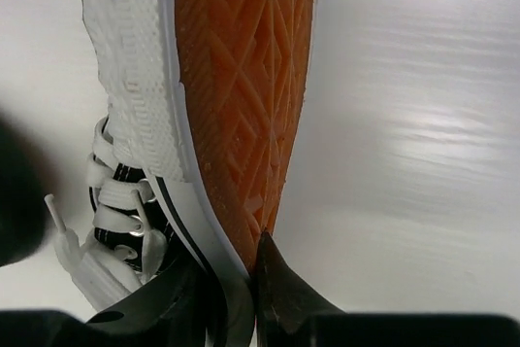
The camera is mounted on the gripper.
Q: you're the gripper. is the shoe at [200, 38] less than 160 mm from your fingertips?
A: Yes.
